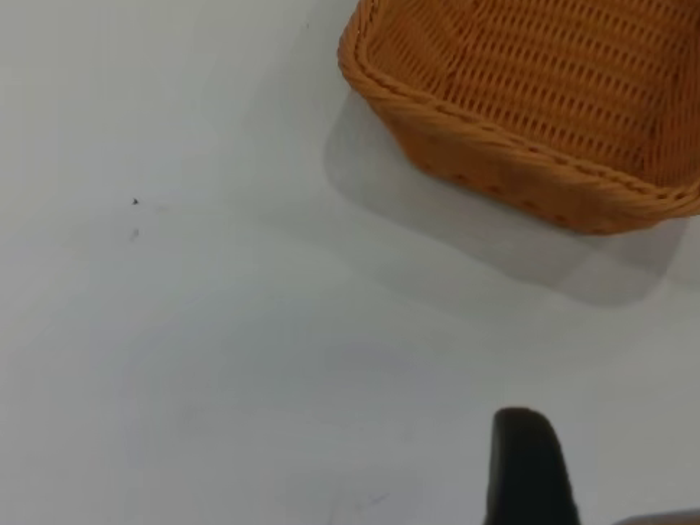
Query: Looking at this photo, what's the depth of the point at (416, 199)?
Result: 502 mm
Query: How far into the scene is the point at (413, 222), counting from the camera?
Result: 495 mm
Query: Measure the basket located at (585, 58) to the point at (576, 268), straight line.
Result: 135 mm
